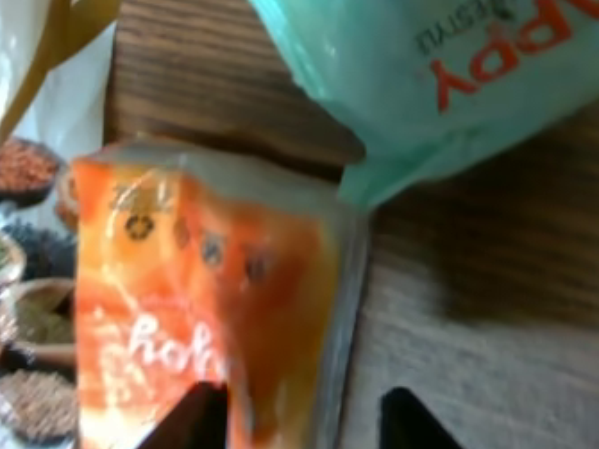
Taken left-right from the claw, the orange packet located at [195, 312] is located 1.9 cm left.
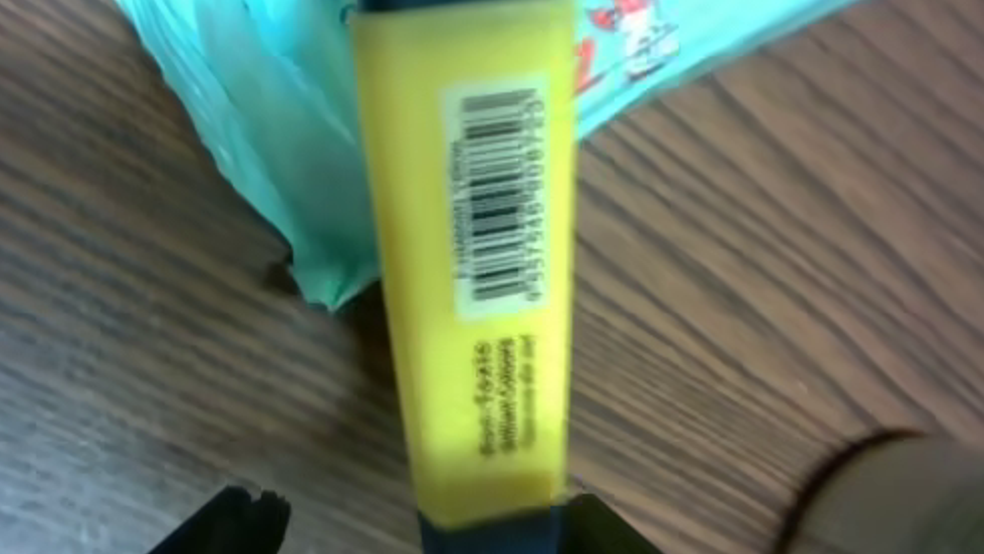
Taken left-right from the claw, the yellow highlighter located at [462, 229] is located 0.5 cm right.
